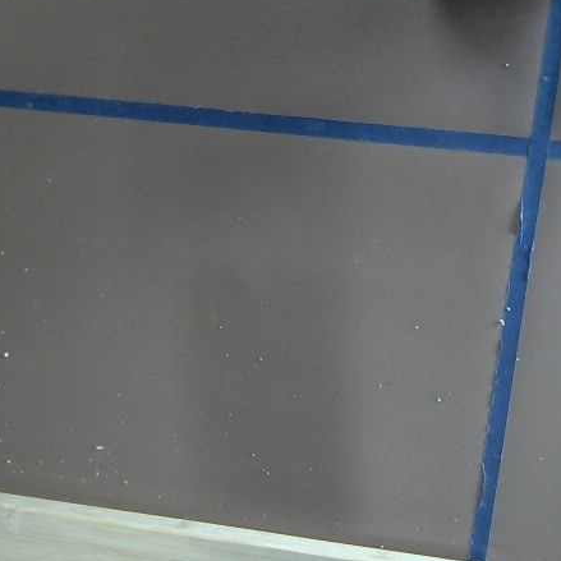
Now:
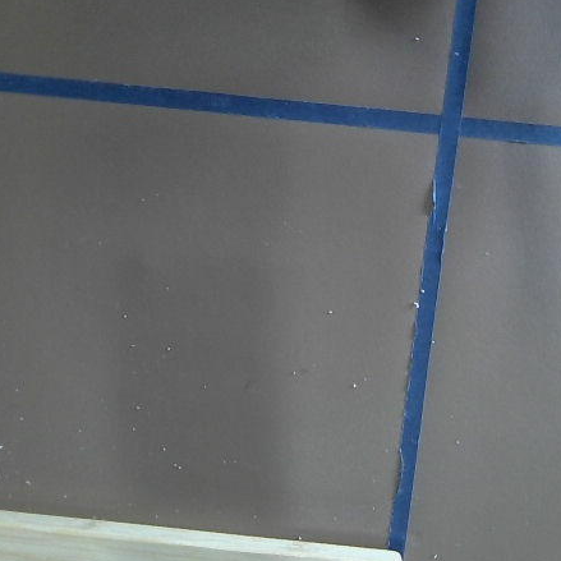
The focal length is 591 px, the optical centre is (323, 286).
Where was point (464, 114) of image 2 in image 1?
[553, 137]
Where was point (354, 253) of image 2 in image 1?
[441, 271]
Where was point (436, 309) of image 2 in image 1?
[521, 327]
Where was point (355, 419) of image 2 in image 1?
[439, 432]
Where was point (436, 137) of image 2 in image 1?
[524, 159]
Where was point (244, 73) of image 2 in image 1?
[339, 99]
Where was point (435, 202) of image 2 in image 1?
[522, 222]
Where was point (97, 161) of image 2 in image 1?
[199, 182]
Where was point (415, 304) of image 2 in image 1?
[501, 322]
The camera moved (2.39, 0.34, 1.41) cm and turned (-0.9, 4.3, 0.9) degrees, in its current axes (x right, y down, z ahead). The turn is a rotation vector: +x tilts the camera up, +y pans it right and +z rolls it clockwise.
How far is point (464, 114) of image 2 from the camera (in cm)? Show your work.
Same point in image 1: (553, 137)
Lens distortion: small
Corrected for the turn = (553, 137) rotated by (0.9, -4.3, -0.9) degrees = (502, 128)
Parallax in x = 502 − 464 = 38 px
Pixels from centre = 502 − 323 = 179 px
Depth = (focal length × move right − pixels from centre × move ahead) ÷ parallax = (591 × 2.39 − 179 × 1.41) ÷ 38 = (1412.49 − 252.39) ÷ 38 = 1160.1 ÷ 38 = 30.5 cm
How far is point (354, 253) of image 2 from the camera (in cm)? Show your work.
Same point in image 1: (441, 271)
Lens distortion: small
Corrected for the turn = (441, 271) rotated by (0.9, -4.3, -0.9) degrees = (395, 260)
Parallax in x = 395 − 354 = 41 px
Pixels from centre = 395 − 323 = 72 px
Depth = (focal length × move right − pixels from centre × move ahead) ÷ parallax = (591 × 2.39 − 72 × 1.41) ÷ 41 = (1412.49 − 101.52) ÷ 41 = 1310.97 ÷ 41 = 32.0 cm
